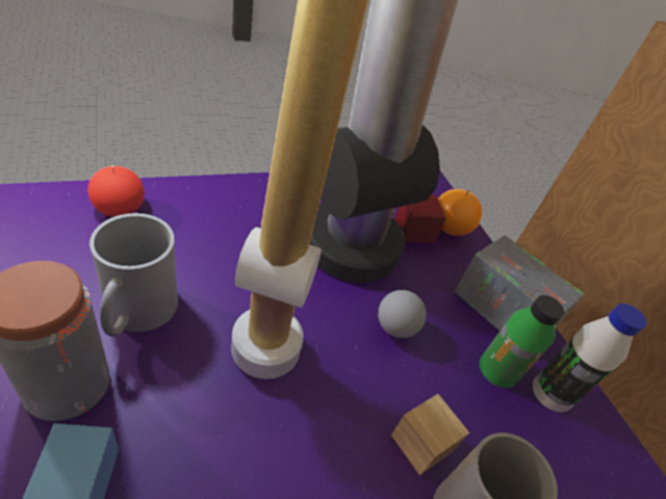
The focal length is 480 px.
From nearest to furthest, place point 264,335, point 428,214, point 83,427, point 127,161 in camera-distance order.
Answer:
point 83,427 → point 264,335 → point 428,214 → point 127,161

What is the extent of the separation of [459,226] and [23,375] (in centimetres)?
55.7

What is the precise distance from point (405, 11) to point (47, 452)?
0.484 meters

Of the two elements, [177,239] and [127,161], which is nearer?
[177,239]

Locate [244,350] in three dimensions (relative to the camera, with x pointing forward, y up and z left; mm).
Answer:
(501, -105, 92)

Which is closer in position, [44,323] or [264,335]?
[44,323]

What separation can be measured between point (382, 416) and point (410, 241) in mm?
285

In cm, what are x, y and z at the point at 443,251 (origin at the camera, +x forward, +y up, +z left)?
(72.0, -0.2, -16.5)

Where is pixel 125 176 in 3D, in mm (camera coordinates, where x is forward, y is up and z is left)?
(616, 93, 264)

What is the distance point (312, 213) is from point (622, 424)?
456 mm

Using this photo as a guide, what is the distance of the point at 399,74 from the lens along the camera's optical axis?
1.568 ft

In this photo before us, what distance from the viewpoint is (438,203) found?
714 millimetres

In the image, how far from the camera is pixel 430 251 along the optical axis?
715 millimetres

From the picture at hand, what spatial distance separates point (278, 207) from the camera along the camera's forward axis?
388mm

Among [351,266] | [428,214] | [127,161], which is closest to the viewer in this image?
[351,266]

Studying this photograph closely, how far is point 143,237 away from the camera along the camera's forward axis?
533mm

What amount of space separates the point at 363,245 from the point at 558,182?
2.046ft

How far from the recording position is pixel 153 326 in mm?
535

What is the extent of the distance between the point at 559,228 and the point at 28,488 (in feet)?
3.357

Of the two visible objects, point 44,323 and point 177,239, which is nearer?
point 44,323

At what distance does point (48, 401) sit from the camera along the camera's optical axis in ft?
1.379

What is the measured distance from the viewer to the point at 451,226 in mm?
715

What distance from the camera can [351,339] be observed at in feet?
1.895
